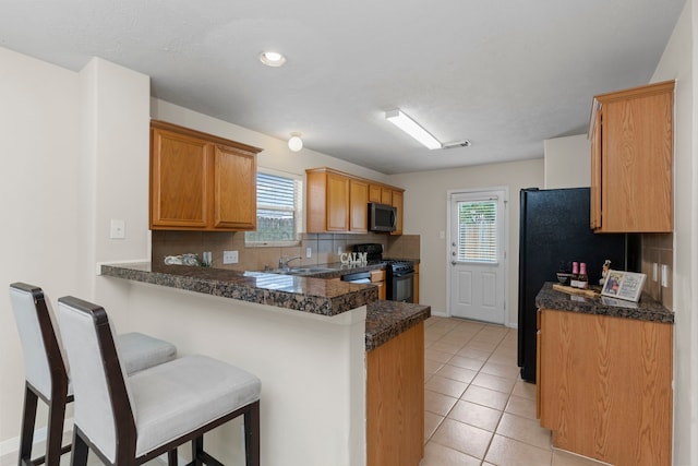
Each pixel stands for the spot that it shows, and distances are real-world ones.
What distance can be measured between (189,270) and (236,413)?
817mm

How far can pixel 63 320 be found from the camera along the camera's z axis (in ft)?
3.60

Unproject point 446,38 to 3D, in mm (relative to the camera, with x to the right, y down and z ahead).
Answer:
(541, -1075, 1859)

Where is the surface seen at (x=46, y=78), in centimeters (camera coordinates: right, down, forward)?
(-193, -99, 215)

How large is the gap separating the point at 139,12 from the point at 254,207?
1727 mm

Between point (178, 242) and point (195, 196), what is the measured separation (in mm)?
497

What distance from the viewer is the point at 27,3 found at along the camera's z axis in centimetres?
160

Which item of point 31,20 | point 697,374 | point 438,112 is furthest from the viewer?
point 438,112

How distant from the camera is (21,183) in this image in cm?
204

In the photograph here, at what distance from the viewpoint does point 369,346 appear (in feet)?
4.33

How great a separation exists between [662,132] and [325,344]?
2.06m

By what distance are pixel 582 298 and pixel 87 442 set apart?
8.36ft

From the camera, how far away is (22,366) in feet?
6.86

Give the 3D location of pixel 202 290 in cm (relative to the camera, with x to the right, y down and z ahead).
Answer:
(-60, 24, 137)

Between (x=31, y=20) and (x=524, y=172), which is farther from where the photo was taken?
(x=524, y=172)

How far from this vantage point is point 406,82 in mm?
2385

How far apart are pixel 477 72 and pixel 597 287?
5.74 ft

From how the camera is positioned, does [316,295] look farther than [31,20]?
No

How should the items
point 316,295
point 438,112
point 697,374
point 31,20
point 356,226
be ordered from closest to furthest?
point 316,295 < point 697,374 < point 31,20 < point 438,112 < point 356,226

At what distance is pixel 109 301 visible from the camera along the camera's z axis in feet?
7.06

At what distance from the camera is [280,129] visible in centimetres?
345

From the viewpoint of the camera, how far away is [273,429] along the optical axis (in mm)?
1497

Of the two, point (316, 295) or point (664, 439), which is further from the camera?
point (664, 439)
